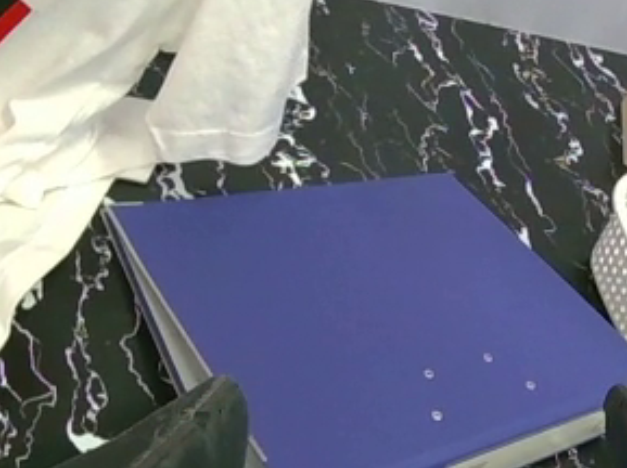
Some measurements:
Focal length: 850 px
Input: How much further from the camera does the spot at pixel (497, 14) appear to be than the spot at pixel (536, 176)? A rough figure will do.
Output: 17 centimeters.
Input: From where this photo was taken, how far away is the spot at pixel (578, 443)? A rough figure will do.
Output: 61 centimeters.
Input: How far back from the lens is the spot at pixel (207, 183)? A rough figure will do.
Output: 69 centimeters.
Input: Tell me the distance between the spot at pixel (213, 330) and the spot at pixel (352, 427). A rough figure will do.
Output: 11 centimeters.
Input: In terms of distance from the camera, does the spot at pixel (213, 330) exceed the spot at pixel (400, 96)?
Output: No.
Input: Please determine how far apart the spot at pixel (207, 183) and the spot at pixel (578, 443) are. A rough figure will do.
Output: 35 centimeters.
